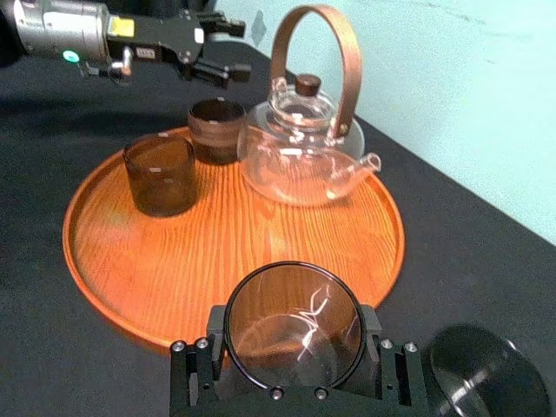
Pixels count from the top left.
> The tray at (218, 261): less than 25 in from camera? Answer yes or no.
Yes
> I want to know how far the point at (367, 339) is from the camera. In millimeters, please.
The point at (367, 339) sits about 164 mm away.
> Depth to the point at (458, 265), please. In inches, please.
13.1 in.
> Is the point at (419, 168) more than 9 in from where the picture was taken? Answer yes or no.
Yes
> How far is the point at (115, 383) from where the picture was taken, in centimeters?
Somewhere near 22.4 cm.
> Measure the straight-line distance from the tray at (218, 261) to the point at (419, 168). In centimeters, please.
About 30.9 cm, straight-line.
